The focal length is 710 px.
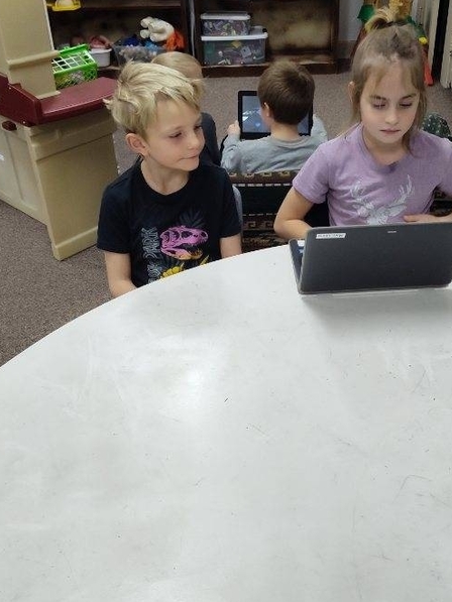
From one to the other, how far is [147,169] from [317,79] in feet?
10.6

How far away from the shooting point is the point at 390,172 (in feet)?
5.15

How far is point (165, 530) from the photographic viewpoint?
2.66ft

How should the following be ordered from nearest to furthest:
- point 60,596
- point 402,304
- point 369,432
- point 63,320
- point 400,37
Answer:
point 60,596 → point 369,432 → point 402,304 → point 400,37 → point 63,320

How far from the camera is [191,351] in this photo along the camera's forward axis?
3.52ft

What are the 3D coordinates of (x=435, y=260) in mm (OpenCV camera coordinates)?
(347, -67, 1159)

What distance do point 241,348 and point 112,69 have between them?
149 inches

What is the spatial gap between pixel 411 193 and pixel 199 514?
1016mm

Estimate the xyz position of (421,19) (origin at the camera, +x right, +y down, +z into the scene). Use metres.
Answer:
(1.33, -1.92, 4.84)

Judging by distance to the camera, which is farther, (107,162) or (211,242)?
(107,162)

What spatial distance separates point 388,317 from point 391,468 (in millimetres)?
332

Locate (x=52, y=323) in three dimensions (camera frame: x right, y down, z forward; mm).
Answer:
(-566, 75, 2384)

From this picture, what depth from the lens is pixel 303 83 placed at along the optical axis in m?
2.12

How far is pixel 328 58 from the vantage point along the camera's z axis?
15.2 ft

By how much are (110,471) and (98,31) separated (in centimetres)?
433

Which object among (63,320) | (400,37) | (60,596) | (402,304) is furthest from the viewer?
(63,320)

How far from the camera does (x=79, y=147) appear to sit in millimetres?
2687

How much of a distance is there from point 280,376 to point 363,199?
2.33 ft

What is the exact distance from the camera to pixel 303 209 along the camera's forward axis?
1.66 meters

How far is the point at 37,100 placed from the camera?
244cm

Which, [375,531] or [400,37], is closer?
[375,531]

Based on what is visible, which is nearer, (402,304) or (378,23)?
(402,304)

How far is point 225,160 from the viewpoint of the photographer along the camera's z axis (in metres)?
2.26
